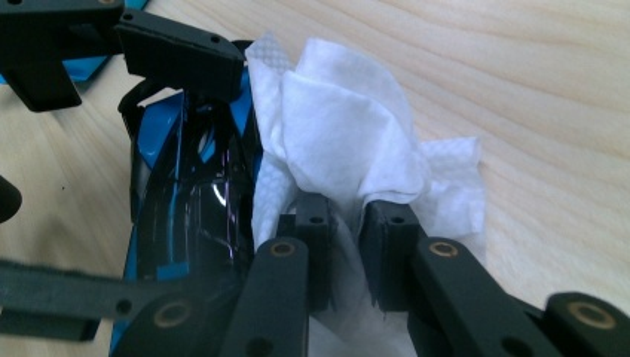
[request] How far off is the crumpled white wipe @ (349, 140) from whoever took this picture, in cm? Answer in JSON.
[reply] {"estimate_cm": 7}
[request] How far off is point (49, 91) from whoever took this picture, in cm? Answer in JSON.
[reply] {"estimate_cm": 12}
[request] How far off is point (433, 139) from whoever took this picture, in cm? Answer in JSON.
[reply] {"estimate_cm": 12}
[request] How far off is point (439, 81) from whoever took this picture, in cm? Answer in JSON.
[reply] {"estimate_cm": 12}
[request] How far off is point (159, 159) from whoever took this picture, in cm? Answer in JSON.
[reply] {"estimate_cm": 12}
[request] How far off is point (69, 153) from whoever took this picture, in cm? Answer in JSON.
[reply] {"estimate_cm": 20}
